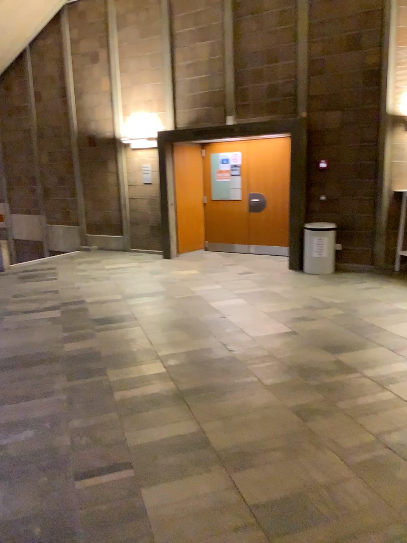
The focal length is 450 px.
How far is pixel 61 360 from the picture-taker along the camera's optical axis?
376 centimetres

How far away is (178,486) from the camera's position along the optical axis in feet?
7.28

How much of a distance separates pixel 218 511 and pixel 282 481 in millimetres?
368

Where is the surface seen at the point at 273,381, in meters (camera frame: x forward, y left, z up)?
(3.28, -0.52, -0.85)

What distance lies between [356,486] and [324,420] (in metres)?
0.59

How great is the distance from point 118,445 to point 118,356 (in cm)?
129

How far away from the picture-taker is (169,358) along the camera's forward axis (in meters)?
3.74

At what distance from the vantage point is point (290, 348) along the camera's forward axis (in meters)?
3.90

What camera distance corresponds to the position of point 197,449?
98.6 inches

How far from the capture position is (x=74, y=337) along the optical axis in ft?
14.0

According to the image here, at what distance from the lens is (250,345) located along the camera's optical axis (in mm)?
3969

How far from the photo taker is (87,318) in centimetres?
480

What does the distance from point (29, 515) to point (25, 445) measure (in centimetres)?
59

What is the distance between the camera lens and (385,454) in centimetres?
243

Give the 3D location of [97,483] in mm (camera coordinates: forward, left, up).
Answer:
(2252, 526, -1090)

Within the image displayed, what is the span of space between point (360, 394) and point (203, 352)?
1.34m

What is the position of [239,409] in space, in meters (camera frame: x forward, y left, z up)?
(2.92, -0.24, -0.93)
